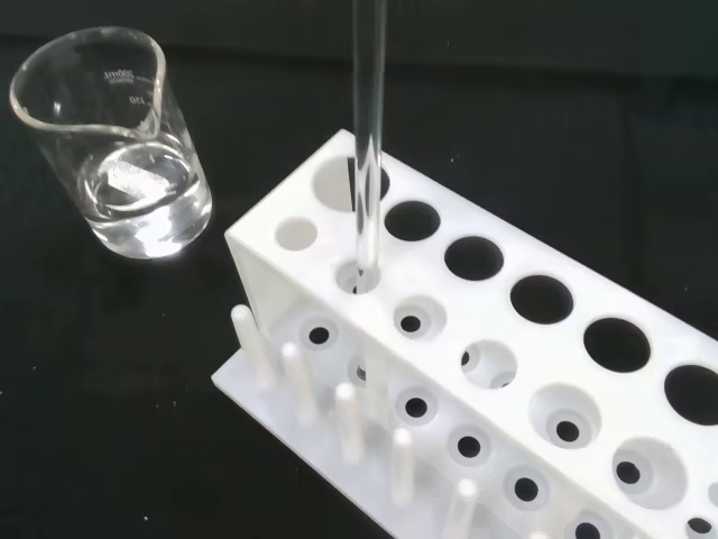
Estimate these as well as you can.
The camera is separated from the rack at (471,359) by 246 mm.
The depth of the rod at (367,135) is 193 mm.
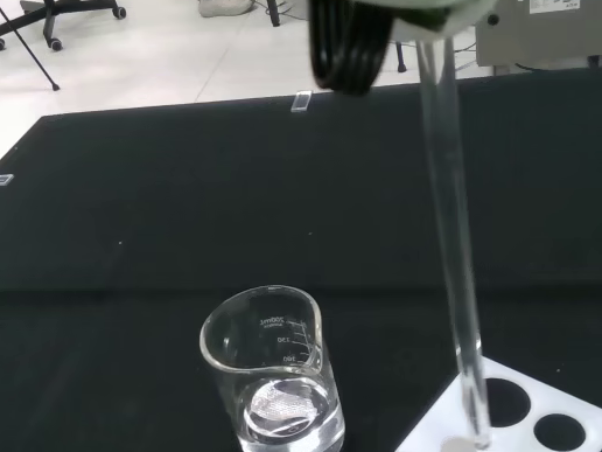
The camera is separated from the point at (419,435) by 321 mm.
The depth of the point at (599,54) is 2171 mm.
